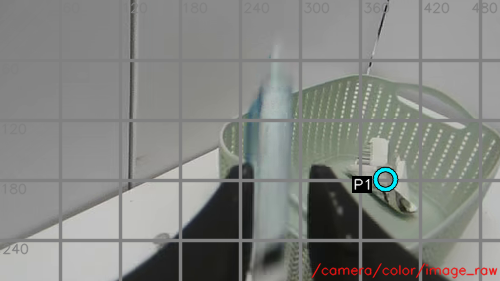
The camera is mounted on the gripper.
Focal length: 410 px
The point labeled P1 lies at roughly 39 centimeters from the camera.
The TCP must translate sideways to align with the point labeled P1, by 10 centimeters to the right.
